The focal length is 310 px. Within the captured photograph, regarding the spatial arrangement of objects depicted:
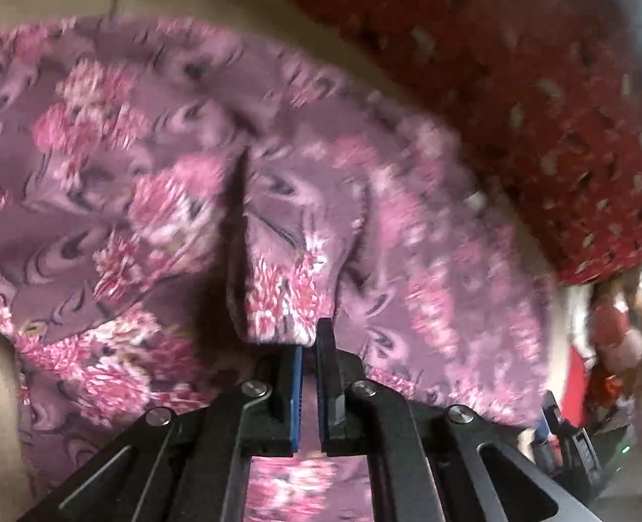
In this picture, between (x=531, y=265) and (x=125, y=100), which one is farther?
(x=531, y=265)

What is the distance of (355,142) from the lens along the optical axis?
0.17 meters

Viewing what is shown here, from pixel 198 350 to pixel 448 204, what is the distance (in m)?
0.19

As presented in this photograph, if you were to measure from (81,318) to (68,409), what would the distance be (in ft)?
0.13

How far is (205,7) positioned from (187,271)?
194 millimetres

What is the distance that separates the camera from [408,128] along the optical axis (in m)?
0.19

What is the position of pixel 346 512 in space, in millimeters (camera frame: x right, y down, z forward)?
(16, 147, 136)

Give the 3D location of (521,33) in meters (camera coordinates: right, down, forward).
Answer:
(0.211, -0.230, 0.203)

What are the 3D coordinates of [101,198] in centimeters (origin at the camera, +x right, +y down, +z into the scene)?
(-8.6, -2.4, 9.7)

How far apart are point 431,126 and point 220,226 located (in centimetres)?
17.1

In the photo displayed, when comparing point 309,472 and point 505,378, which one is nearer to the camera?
point 309,472

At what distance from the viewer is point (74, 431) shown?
0.08m

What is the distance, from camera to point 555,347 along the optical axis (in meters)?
0.38

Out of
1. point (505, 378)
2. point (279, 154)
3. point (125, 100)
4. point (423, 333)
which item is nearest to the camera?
point (125, 100)

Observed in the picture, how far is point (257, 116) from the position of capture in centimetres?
14.4

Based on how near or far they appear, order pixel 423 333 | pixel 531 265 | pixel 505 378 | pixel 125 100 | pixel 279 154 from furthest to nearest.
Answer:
1. pixel 531 265
2. pixel 505 378
3. pixel 423 333
4. pixel 279 154
5. pixel 125 100

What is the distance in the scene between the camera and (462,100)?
30.7 centimetres

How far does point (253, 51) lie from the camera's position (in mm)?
141

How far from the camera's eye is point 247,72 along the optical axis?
0.14 metres

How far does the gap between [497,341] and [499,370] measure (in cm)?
2.9

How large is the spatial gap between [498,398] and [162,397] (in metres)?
0.27

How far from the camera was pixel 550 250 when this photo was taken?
1.486 ft
